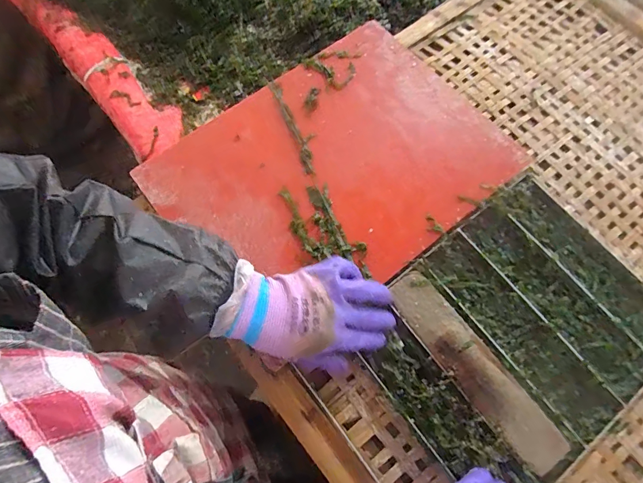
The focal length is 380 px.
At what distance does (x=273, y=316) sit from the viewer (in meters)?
0.342

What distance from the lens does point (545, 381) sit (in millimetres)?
393

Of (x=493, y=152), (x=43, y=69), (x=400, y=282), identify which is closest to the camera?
(x=400, y=282)

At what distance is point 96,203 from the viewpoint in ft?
1.039

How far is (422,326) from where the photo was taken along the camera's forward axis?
0.398m

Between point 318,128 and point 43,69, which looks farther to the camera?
point 43,69

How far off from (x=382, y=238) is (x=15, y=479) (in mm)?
352

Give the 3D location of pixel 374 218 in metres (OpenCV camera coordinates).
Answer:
(0.061, -0.026, 0.440)

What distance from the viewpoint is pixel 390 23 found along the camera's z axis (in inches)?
25.63

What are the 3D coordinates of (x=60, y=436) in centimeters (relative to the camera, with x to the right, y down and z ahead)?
(-12.3, 9.2, 17.9)

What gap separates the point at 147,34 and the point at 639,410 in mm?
854

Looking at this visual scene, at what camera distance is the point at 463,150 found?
1.527ft

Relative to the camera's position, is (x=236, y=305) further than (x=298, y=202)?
No

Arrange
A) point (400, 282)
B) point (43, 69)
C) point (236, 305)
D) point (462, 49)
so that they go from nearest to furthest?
point (236, 305), point (400, 282), point (462, 49), point (43, 69)

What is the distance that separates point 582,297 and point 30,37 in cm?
137.1

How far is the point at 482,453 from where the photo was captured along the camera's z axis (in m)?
0.360

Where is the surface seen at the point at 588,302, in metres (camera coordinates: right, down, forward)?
(0.289, 0.067, 0.413)

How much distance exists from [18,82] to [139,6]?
73.7cm

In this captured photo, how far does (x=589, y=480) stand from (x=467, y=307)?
195 millimetres

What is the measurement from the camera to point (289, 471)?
91.7 centimetres

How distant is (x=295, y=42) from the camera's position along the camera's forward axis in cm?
64.0

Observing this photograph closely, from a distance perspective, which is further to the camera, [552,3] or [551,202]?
[552,3]

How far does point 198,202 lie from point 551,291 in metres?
0.413
